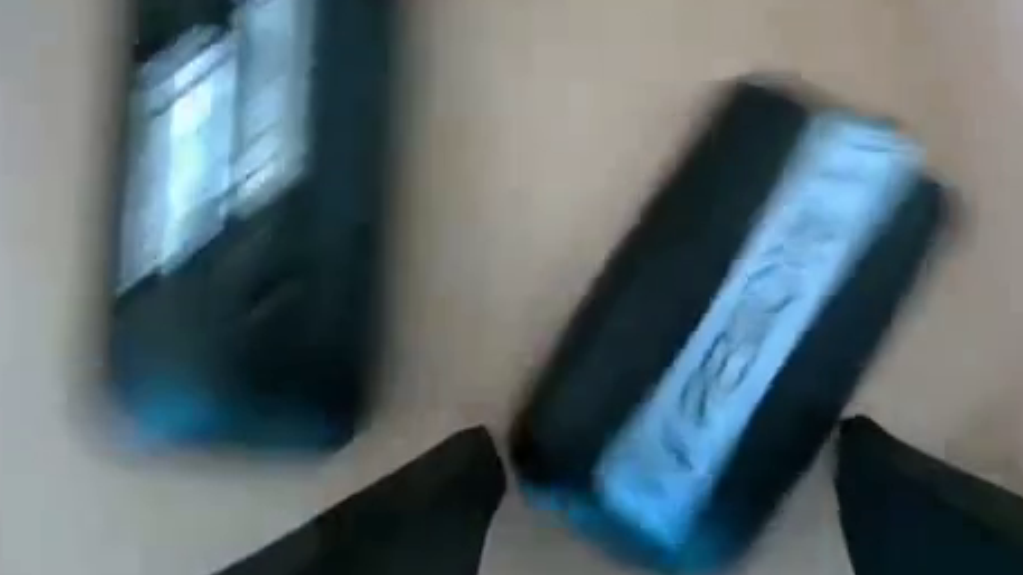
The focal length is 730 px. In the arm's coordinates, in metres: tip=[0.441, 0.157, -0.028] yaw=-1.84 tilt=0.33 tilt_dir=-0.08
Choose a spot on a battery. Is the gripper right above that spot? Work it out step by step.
Battery: pixel (751, 388)
Where the gripper would land: (673, 465)
Gap right in the image ≈ 0.010 m
Gap up in the image ≈ 0.013 m
Image right, in the arm's axes = (cos(yaw), sin(yaw)) = (cos(-1.84), sin(-1.84)) = (-0.266, -0.964)
Image up, in the arm's axes = (-sin(yaw), cos(yaw)) = (0.964, -0.266)
Move = gap right × image right + gap up × image up = 0.010 × (-0.266, -0.964) + 0.013 × (0.964, -0.266) = (0.010, -0.013) m
Target = tip + move = (0.441, 0.157) + (0.010, -0.013) = (0.451, 0.144) m
Length of the move = √(0.010² + (-0.013)²) = 0.016 m
Lined up (within 0.02 m)? 0.016 < 0.02, so yes
